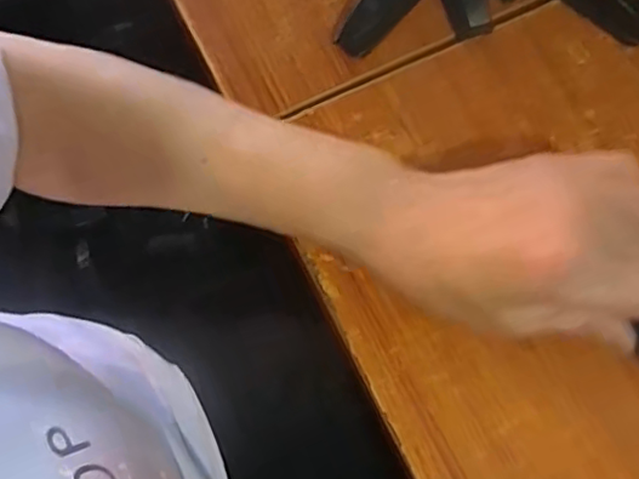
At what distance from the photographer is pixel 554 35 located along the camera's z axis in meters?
0.402

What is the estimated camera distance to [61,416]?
0.279 metres

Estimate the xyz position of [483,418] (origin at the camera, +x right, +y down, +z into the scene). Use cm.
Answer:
(8.1, 8.9, 33.3)

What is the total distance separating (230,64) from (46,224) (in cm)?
36.5

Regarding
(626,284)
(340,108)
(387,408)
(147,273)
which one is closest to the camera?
(626,284)

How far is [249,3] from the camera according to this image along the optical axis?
406mm

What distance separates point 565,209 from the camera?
11.11 inches

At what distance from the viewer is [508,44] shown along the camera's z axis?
40.1 cm

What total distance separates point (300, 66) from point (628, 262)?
0.694ft

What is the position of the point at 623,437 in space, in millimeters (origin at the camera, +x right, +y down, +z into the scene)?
(149, 97, 332)

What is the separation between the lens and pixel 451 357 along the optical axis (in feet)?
1.118

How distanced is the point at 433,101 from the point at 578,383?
0.561 ft

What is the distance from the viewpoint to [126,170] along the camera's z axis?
1.055 feet

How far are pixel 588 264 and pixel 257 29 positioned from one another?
0.235 metres

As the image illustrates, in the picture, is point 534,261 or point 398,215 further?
point 398,215

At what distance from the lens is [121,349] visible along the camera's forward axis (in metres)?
0.419

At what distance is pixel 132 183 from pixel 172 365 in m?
0.147

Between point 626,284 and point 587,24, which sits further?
point 587,24

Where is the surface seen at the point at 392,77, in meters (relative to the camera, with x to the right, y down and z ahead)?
(0.042, -0.093, 0.393)

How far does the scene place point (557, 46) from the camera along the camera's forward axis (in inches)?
15.78

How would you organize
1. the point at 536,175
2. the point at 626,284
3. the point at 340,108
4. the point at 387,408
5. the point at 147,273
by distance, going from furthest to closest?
the point at 147,273
the point at 340,108
the point at 387,408
the point at 536,175
the point at 626,284

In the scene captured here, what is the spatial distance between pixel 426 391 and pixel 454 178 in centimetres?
10.6
